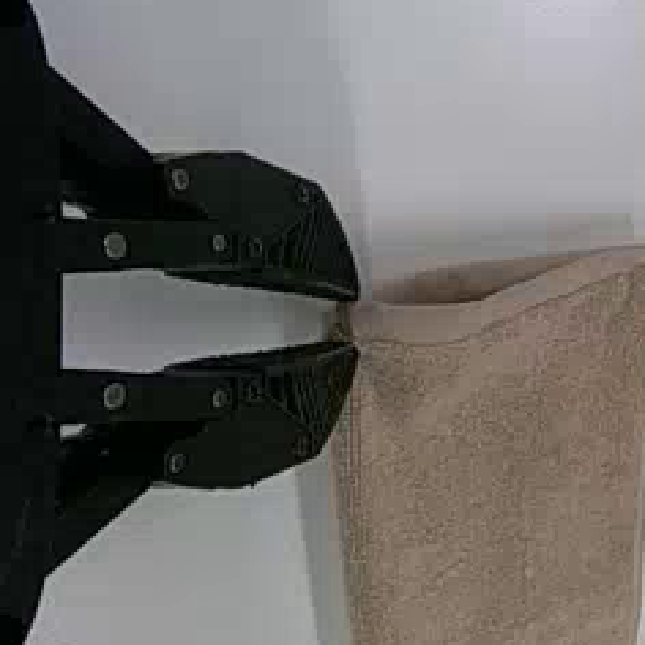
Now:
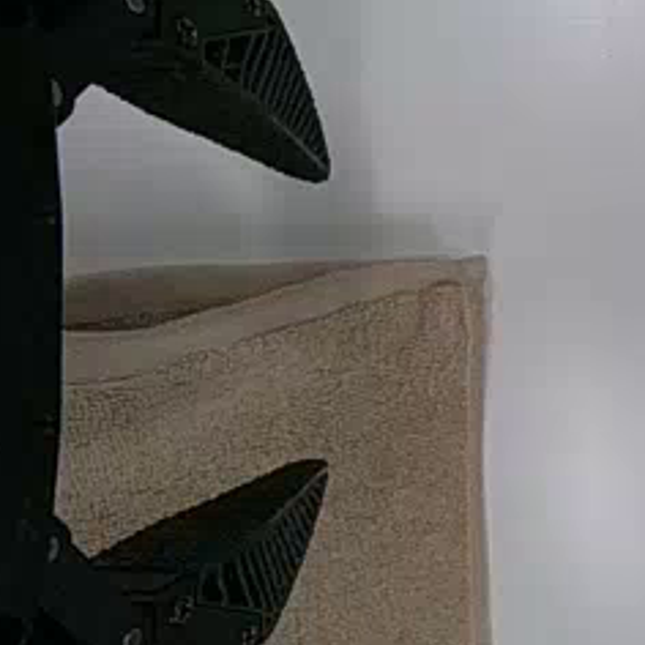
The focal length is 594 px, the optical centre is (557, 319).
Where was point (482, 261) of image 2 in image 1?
moved
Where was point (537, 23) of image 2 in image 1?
out of view
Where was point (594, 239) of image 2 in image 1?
out of view
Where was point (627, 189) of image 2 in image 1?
out of view
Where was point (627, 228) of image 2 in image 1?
out of view
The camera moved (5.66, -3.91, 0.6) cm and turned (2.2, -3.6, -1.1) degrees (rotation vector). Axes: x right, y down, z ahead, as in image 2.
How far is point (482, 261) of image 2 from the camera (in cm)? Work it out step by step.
In image 1: it moved, so can't triangulate
Depth: about 25.6 cm
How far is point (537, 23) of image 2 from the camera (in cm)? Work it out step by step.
In image 1: out of view, so can't triangulate
Depth: about 24.4 cm
